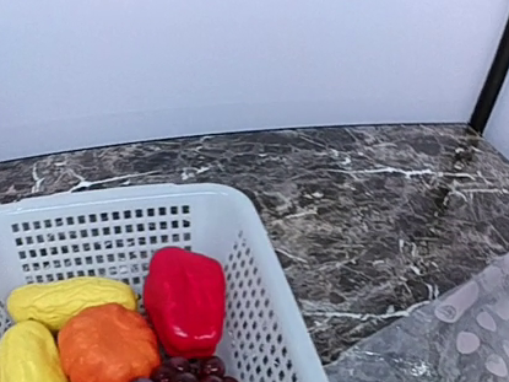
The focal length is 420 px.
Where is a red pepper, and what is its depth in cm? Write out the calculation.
Pixel: (185, 297)
Edges: (183, 249), (183, 356)
Apparent size = 356 - 249 = 107 px
Real size ≈ 8.9 cm
Depth = focal length * real size / apparent size = 420 * 8.9 / 107 = 34.9 cm
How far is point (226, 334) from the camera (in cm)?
36.0
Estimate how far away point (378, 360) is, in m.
0.378
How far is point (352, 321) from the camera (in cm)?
41.0
